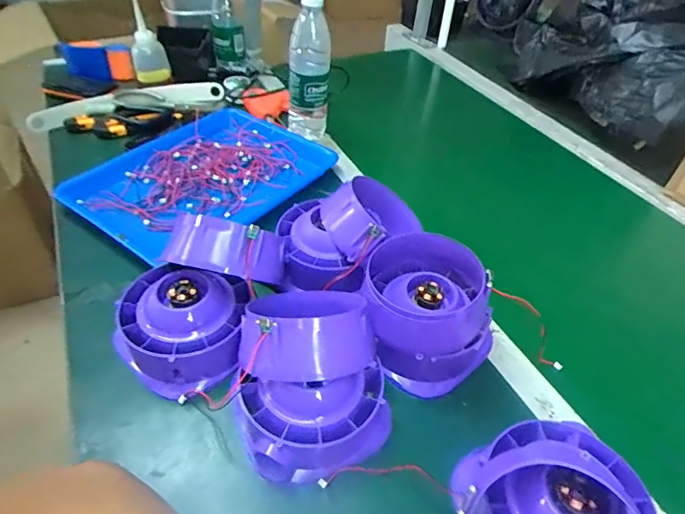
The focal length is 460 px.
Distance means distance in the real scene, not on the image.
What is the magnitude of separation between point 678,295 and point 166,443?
70.5 cm

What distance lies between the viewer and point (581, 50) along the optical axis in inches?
33.30

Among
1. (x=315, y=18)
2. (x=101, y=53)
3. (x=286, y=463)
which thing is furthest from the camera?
(x=101, y=53)

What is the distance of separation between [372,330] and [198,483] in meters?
0.197

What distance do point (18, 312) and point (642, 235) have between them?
5.262 feet

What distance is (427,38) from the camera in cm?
117.6

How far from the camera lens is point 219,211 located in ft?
2.091

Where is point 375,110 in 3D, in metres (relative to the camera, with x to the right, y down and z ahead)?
(0.091, -0.403, 1.274)

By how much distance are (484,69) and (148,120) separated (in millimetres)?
948

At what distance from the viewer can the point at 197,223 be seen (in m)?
0.458

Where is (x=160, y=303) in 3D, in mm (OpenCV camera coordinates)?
(-178, 45, 452)

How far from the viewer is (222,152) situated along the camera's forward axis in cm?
72.4

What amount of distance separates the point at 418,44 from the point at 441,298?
92.5cm

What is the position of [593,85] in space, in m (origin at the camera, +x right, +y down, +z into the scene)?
(0.437, -0.298, 0.809)

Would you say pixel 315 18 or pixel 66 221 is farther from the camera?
pixel 315 18

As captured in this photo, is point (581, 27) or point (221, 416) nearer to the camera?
point (221, 416)

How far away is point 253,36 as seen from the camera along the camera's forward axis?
964mm

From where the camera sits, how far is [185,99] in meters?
0.826

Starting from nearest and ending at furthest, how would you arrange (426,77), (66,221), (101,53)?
1. (66,221)
2. (101,53)
3. (426,77)

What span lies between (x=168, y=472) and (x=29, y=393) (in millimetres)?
1356

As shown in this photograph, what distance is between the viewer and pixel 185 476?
39.5 centimetres

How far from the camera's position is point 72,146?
2.376 feet

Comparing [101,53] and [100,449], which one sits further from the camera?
[101,53]
